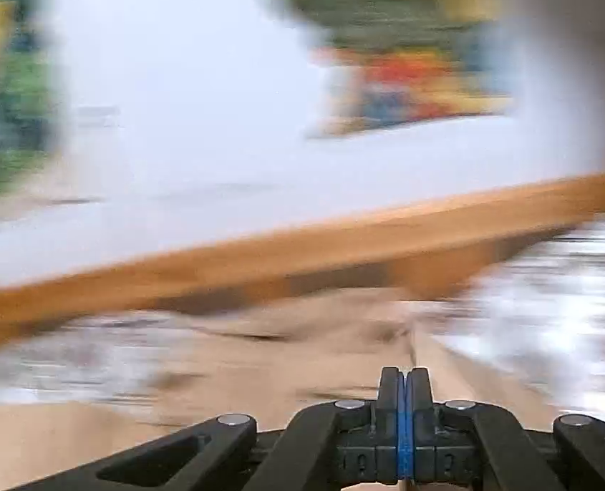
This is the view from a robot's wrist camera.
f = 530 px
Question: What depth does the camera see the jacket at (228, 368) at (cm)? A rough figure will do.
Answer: Depth: 58 cm.

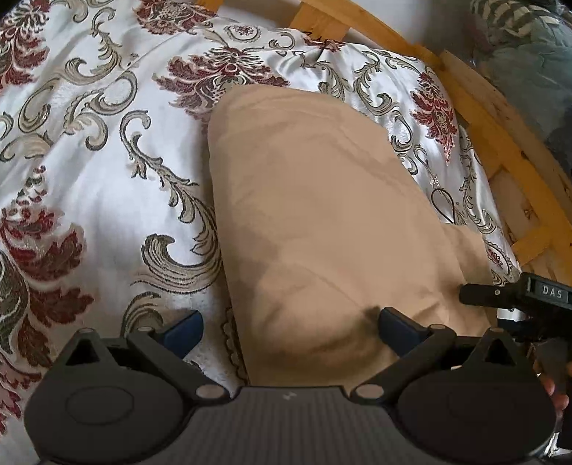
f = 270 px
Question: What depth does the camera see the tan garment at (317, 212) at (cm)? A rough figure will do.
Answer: Depth: 16 cm.

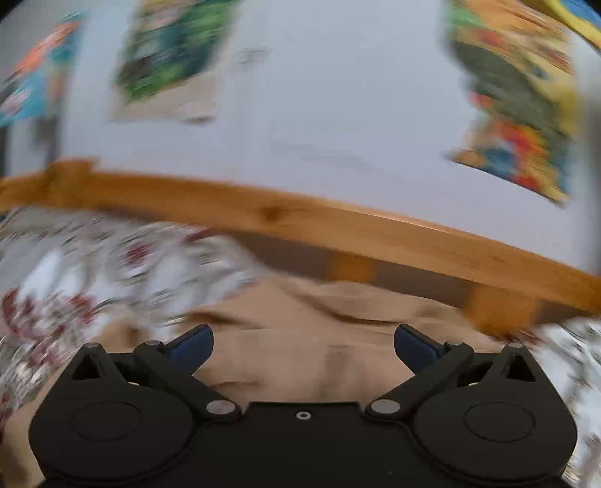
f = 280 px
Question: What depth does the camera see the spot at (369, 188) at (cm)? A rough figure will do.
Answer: Depth: 35 cm.

